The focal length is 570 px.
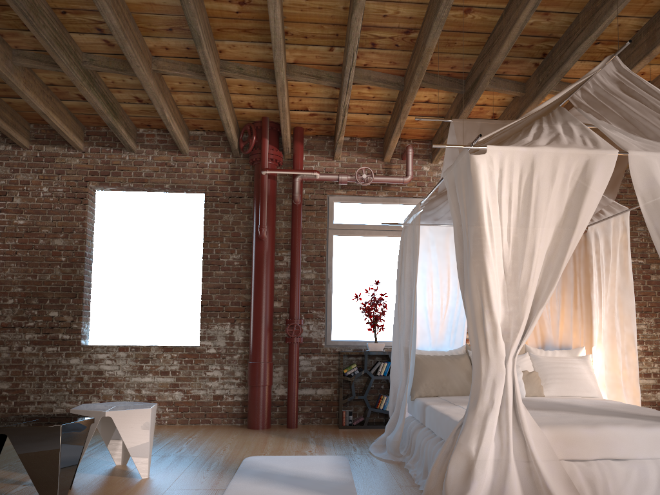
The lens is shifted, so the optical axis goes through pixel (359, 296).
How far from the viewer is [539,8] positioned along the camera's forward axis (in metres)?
4.30

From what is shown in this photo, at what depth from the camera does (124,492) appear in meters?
3.64

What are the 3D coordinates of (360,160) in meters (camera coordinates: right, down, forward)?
(0.02, -1.62, 6.75)

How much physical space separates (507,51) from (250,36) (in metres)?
2.08

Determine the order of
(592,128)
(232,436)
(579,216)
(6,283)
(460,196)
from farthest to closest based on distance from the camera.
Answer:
(6,283)
(232,436)
(592,128)
(460,196)
(579,216)

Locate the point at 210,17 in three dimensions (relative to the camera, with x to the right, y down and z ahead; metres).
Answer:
(-1.16, -2.18, 4.44)

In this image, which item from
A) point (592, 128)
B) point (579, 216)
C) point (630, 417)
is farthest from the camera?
point (592, 128)

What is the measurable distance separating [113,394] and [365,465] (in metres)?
3.35

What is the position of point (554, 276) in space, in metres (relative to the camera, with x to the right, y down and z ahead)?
(1.10, -0.12, 3.19)

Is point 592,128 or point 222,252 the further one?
point 222,252

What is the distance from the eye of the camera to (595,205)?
330 centimetres

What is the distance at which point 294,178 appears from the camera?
627cm

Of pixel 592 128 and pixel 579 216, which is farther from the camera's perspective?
pixel 592 128

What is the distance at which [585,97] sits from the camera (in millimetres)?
3831

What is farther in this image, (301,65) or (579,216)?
(301,65)

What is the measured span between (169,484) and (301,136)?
4100mm

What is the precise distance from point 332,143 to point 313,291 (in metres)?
1.77

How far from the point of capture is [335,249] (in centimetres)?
674

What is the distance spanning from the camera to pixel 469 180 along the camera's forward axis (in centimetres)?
325

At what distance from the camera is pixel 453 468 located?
3.11m

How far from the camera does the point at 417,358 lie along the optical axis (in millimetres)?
5149

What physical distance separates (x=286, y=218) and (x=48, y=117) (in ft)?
8.49

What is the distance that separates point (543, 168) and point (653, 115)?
3.25ft
